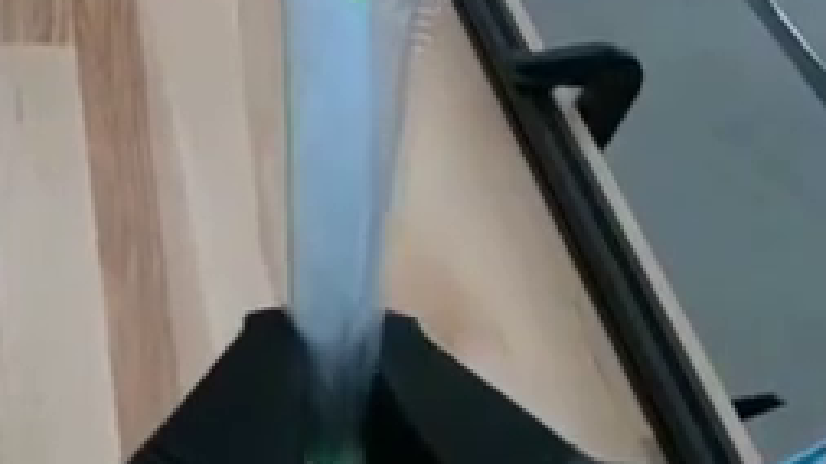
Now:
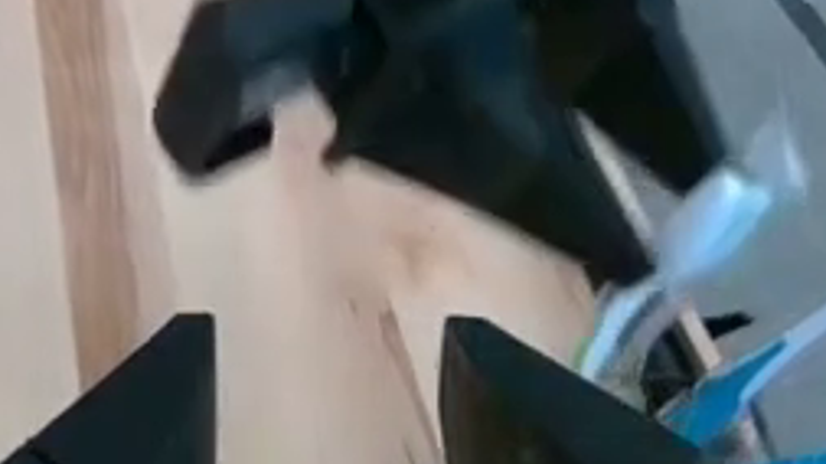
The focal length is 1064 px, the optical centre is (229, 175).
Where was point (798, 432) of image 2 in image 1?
out of view
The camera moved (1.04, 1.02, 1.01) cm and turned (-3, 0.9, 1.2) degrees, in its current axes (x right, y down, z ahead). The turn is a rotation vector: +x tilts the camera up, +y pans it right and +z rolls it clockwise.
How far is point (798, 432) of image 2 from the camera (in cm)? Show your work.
Same point in image 1: out of view, so can't triangulate
Depth by eye ≈ 28.4 cm
